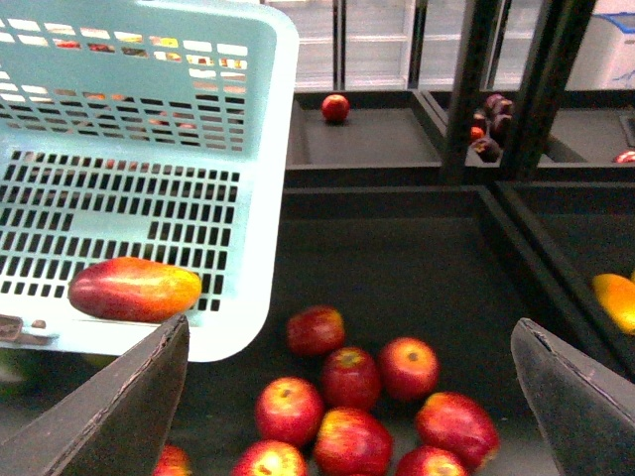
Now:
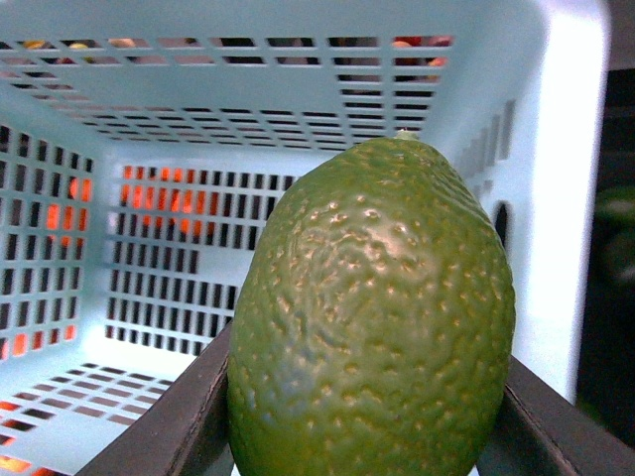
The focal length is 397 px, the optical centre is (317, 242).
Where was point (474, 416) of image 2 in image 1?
on the gripper
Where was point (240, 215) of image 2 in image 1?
[114, 189]
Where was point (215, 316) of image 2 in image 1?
[81, 263]
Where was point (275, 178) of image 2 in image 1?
[145, 164]
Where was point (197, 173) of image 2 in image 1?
[81, 158]
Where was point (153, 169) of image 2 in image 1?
[42, 154]
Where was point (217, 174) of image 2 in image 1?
[99, 159]
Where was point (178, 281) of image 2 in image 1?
[52, 237]
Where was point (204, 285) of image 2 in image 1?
[76, 239]
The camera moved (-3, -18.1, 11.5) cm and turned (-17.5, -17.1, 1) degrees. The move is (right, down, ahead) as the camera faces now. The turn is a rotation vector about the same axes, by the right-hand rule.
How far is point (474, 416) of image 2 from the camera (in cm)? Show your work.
Match in image 1: it moves with the camera, so can't triangulate
Estimated depth ≈ 6.5 cm
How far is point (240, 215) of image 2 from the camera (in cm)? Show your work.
Match in image 1: (114, 189)
Lens distortion: small
Corrected for the turn = (114, 189) rotated by (17.5, 17.1, -1) degrees = (235, 71)
Shift in y = 71 - 215 = -144 px
Pixels from centre = 71 - 242 = -171 px
Depth = (focal length * move down - pixels from centre * move ahead) / shift = (397 * (-18.1) - (-171) * 11.5) / (-144) = (-7185.7 - (-1966.5)) / (-144) = -5219.2 / (-144) = 36.2 cm
